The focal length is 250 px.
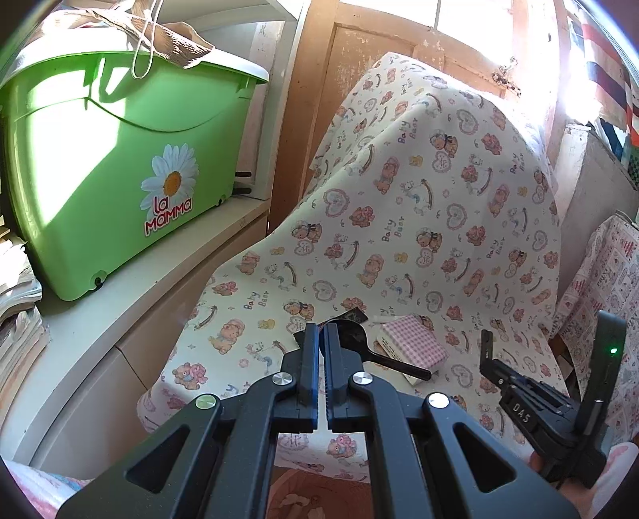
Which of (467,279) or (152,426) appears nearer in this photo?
(152,426)

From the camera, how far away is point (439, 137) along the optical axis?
249 millimetres

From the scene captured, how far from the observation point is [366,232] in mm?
317

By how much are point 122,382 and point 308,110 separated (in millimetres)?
682

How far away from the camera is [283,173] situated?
64.2 centimetres

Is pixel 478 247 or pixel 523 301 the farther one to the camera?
pixel 523 301

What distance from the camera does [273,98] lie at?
38.6 centimetres

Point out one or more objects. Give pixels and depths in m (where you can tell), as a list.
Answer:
- black plastic spoon (401, 365)
- white counter (120, 303): 0.201 m
- wooden door (359, 52)

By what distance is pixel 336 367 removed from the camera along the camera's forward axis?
85 millimetres

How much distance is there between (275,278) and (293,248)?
49 millimetres

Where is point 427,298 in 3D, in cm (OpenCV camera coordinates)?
(16.4, 4.7, 33.7)

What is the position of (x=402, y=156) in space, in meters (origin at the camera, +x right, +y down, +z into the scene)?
(0.104, -0.135, 0.266)

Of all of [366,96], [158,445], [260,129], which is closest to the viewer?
[158,445]

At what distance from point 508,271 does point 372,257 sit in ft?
0.77

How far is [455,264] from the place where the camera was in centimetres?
31.2

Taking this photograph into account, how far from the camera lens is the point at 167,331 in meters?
0.28

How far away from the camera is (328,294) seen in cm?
32.1

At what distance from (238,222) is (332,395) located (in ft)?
1.27
